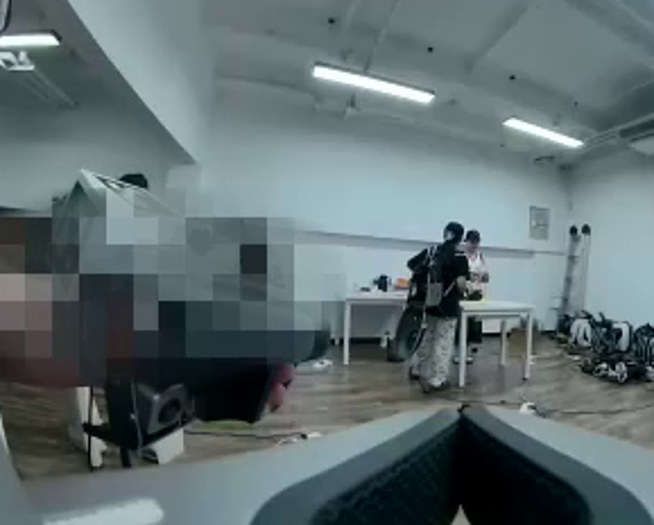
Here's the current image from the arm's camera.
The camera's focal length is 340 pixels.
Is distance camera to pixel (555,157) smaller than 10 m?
yep
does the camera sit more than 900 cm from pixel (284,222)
nope
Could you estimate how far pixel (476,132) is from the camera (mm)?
4369 mm
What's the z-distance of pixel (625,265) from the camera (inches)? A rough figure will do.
147 in
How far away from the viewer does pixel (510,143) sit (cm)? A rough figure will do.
445 cm
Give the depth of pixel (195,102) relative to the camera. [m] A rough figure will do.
3.77 m
